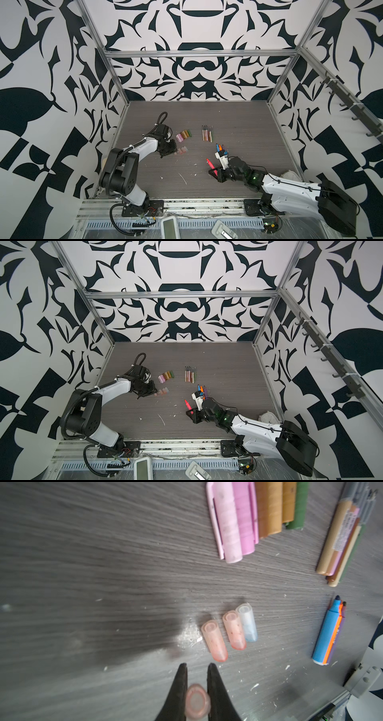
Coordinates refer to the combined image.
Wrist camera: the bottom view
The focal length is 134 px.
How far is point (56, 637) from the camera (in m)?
0.076
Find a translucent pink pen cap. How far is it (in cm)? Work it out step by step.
Position in the image: (195, 702)
Edges: (185, 702), (210, 702)
Apparent size = 210 - 185 = 25 px
Real size ~ 1.2 cm
Distance from the camera = focal length * real size / apparent size = 134 * 1.2 / 25 = 6.4 cm
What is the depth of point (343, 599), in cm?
25.6
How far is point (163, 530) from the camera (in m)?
0.086
